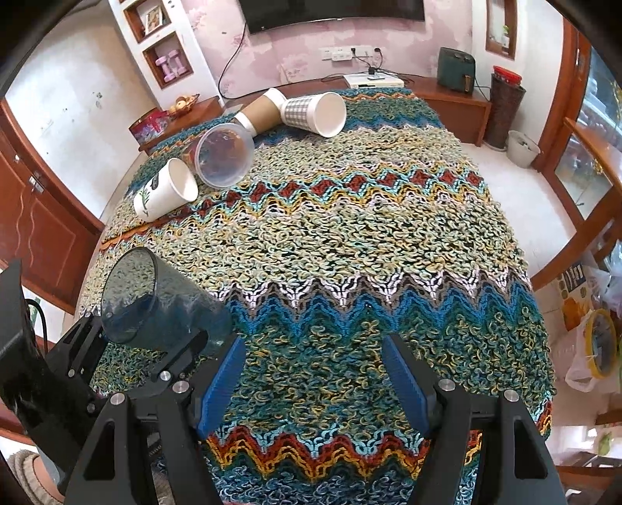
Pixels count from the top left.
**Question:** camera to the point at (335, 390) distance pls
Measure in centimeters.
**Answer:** 16.9

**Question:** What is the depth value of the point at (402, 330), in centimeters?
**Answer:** 17.9

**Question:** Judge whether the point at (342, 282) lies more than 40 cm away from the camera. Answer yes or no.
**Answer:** No

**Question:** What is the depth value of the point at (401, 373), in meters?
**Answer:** 0.088

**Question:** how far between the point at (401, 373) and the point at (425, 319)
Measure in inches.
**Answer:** 4.2

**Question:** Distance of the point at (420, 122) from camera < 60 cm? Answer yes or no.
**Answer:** Yes

